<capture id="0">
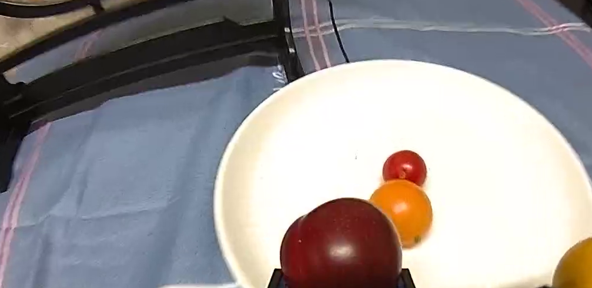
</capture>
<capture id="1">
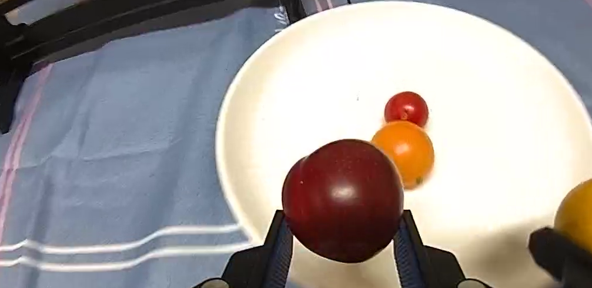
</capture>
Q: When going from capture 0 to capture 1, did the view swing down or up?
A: down
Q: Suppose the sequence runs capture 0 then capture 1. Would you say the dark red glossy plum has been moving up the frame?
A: yes
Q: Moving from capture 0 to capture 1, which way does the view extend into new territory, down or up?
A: down
